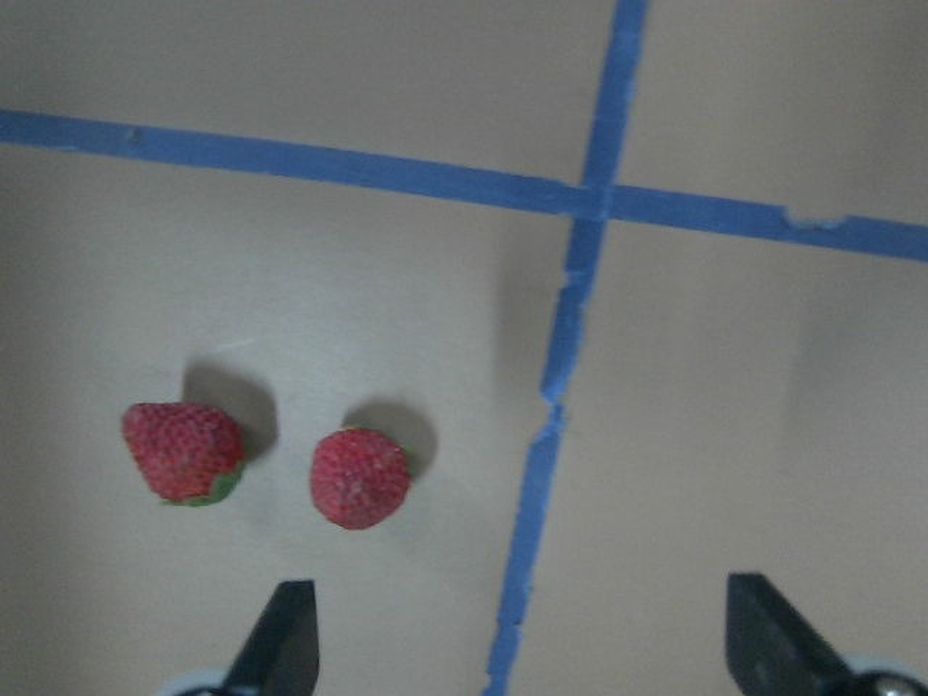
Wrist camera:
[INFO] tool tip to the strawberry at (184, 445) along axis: 1.6 in.
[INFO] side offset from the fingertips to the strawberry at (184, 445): Left: 3.8 in.
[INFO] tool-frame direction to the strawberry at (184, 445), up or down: Up.
